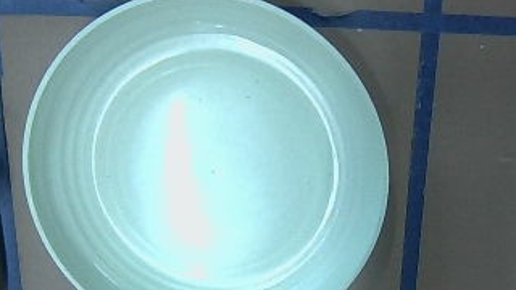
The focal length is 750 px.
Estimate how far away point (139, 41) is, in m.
0.393
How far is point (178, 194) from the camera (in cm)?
42.9
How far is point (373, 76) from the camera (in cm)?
41.4
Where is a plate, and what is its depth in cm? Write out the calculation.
Location: (205, 155)
Opposite edges: (23, 168), (387, 168)
Span in the image = 387 - 23 = 364 px
Real span ~ 19.5 cm
Depth = focal length * real span / span in the image = 750 * 19.5 / 364 = 40.2 cm
